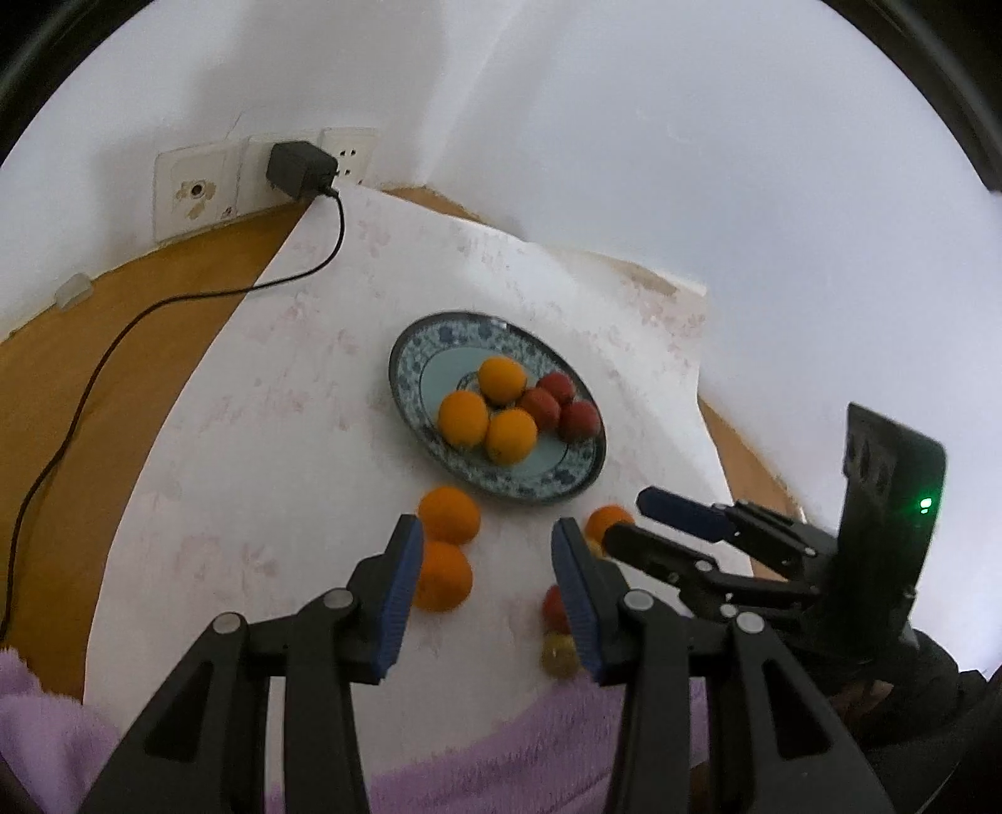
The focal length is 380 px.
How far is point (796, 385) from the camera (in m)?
0.406
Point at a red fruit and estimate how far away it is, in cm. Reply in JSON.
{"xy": [555, 617], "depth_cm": 19.1}
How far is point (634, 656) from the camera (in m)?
0.063
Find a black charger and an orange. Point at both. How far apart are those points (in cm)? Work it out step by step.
Black charger: at (300, 168), depth ~ 25.0 cm
Orange: at (450, 515), depth ~ 19.3 cm
Gap in the image plane ~ 31.0 cm
Depth gap = 25.0 - 19.3 = 5.7 cm
Total distance = sqrt(gap in the image plane**2 + depth gap**2) = sqrt(31.0**2 + 5.7**2) = 31.5 cm
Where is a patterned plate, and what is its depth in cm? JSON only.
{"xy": [436, 357], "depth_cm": 28.8}
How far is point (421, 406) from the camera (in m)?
0.253
